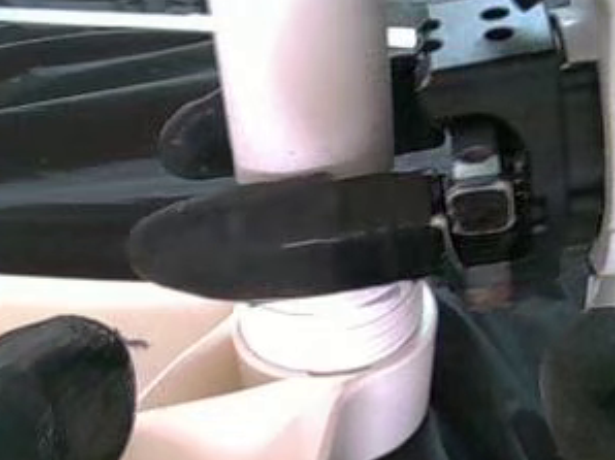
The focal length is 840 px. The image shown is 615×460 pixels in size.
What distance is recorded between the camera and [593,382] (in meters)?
0.087

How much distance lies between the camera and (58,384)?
0.079 m

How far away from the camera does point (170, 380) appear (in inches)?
7.64

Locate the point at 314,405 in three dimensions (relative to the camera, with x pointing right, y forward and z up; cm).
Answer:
(0.1, 17.7, -3.8)

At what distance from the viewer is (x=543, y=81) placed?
155 millimetres

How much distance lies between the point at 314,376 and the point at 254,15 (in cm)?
7.6

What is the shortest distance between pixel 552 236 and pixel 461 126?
0.091ft

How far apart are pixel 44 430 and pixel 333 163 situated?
10.5cm

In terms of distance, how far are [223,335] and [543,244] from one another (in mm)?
78

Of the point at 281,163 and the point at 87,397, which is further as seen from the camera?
the point at 281,163

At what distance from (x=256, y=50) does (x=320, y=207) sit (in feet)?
0.105

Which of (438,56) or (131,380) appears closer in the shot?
(131,380)

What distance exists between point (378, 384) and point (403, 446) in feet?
0.083

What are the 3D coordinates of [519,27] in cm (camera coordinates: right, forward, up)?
(3.9, 16.2, 3.7)

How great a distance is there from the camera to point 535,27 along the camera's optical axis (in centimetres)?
16.0

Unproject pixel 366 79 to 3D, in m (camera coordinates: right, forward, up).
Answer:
(0.011, 0.167, 0.029)

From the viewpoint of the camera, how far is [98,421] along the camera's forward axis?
8.8 centimetres

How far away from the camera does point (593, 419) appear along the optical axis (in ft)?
0.288

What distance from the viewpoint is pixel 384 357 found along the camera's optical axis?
184mm

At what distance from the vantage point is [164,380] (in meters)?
0.194
